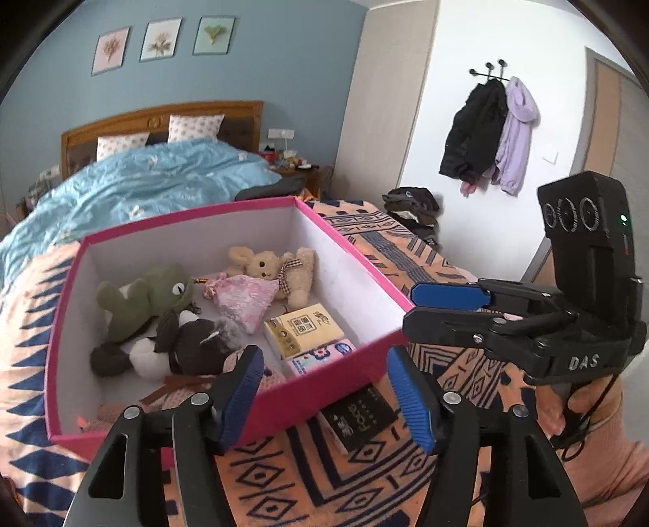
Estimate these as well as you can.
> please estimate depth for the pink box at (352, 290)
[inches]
About 10.4 in
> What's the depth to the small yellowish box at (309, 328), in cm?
About 26.0 cm
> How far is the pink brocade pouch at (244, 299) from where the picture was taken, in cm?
About 26.2 cm
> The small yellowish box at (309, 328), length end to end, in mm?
About 74 mm
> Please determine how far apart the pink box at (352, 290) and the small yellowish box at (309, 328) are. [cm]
About 6.1 cm
